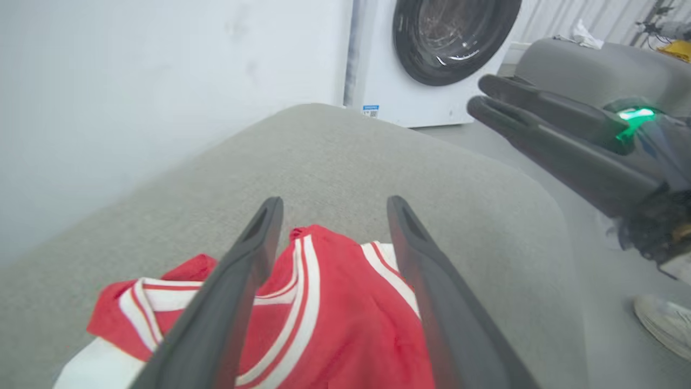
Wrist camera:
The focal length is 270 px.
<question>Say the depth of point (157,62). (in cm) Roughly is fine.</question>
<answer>Roughly 42 cm from the viewpoint.</answer>
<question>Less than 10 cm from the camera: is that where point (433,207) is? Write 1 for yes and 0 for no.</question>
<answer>0</answer>
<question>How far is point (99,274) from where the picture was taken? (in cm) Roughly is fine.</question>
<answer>Point (99,274) sits about 21 cm away.</answer>
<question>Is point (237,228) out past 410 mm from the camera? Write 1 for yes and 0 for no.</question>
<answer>0</answer>
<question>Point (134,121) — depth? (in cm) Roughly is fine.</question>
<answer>42 cm from the camera.</answer>
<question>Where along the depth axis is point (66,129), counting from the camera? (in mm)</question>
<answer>351 mm, roughly.</answer>
